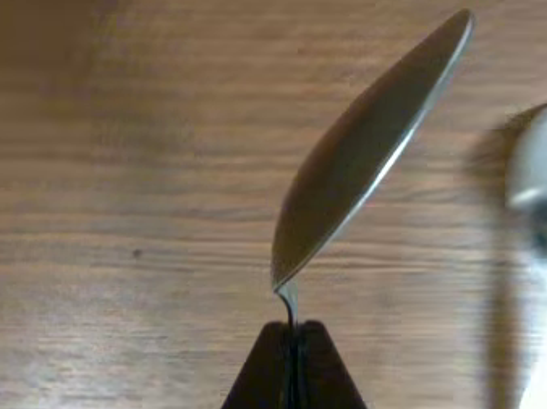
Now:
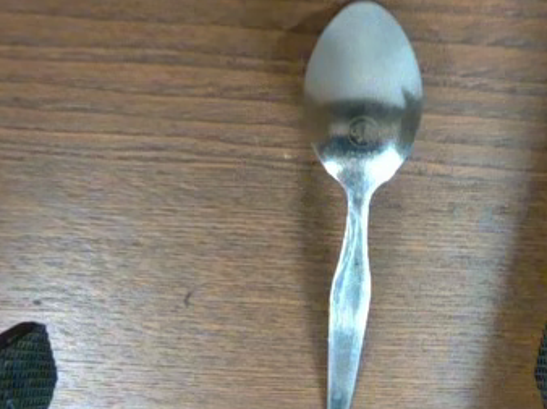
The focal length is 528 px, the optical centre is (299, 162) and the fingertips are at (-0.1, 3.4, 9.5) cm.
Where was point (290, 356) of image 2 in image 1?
out of view
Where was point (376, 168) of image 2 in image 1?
out of view
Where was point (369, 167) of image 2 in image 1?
out of view
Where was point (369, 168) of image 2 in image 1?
out of view
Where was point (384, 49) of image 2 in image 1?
out of view
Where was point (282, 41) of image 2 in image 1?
[478, 144]
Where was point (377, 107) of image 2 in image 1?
out of view
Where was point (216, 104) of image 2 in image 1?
[407, 208]
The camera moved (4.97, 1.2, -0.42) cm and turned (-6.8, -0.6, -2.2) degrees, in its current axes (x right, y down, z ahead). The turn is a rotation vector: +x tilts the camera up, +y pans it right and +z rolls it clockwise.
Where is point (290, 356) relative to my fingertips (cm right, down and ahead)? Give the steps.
In image 1: out of view, so can't triangulate
Depth by eye ≈ 17.0 cm
Right of the camera = (x − centre x) × depth ÷ focal length = (290 − 299) × 17.0 ÷ 528 = -0.3 cm
Down from the camera = (y − centre y) × depth ÷ focal length = (356 − 162) × 17.0 ÷ 528 = 6.2 cm
Offset = (right, down, depth) − fingertips = (-0.3, 6.2, 17.0) − (-0.1, 3.4, 9.5) = (-0.2, 2.8, 7.5) cm
Would closing now pinch that exact spot? no
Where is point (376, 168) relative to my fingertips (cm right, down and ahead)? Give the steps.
In image 1: out of view, so can't triangulate
Depth by eye ≈ 13.1 cm
Right of the camera = (x − centre x) × depth ÷ focal length = (376 − 299) × 13.1 ÷ 528 = 1.9 cm
Down from the camera = (y − centre y) × depth ÷ focal length = (168 − 162) × 13.1 ÷ 528 = 0.1 cm
Offset = (right, down, depth) − fingertips = (1.9, 0.1, 13.1) − (-0.1, 3.4, 9.5) = (2.0, -3.3, 3.6) cm
Would closing now pinch that exact spot? no
